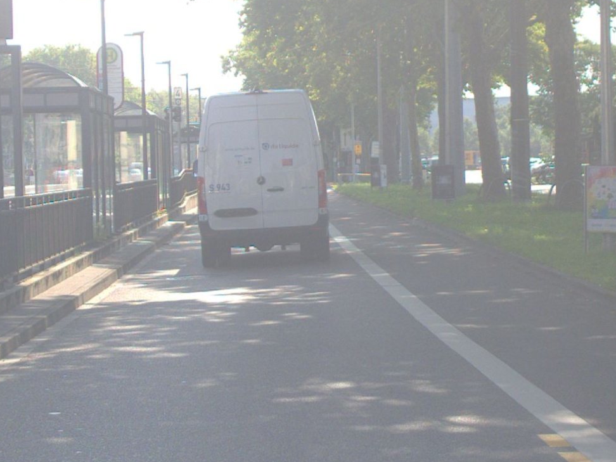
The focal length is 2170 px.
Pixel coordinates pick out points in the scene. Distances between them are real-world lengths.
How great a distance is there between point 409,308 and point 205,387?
785 centimetres

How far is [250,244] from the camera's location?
32.9 m

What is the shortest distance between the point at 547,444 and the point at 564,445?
180 mm

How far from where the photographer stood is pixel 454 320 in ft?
67.6

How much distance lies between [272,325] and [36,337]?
2.72 meters

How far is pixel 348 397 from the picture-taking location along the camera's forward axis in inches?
563

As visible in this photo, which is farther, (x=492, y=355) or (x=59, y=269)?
(x=59, y=269)

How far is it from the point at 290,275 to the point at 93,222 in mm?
3691

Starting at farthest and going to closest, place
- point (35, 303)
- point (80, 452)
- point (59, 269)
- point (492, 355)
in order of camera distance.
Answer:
point (59, 269) > point (35, 303) > point (492, 355) > point (80, 452)

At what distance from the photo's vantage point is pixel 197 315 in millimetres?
22659

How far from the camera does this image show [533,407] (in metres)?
13.6

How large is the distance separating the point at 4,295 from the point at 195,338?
319cm

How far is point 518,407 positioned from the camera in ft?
44.9

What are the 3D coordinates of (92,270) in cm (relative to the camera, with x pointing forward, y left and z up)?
(3009, 298, -55)

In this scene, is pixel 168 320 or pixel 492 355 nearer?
pixel 492 355

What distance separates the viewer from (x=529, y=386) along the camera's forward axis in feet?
48.7

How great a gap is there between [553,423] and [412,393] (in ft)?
6.00

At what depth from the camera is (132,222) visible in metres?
40.2

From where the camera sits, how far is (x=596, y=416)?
43.4 ft

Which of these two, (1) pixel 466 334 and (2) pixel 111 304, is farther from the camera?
(2) pixel 111 304

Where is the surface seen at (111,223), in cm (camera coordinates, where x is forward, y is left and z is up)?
(3522, 320, 13)

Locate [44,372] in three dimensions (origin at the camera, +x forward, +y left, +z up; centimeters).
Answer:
(1631, 198, -106)

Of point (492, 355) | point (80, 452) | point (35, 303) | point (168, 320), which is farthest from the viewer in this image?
point (35, 303)
